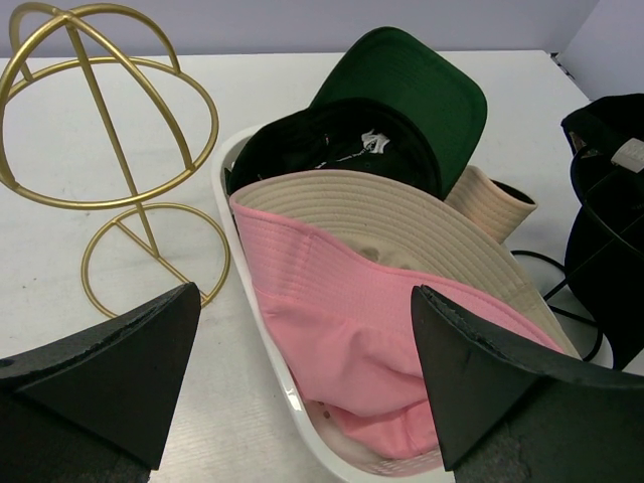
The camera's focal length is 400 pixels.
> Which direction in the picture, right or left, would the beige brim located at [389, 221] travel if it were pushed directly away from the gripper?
Right.
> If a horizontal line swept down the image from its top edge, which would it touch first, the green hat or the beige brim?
The green hat.
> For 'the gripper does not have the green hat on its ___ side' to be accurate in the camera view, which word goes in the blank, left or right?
Left.
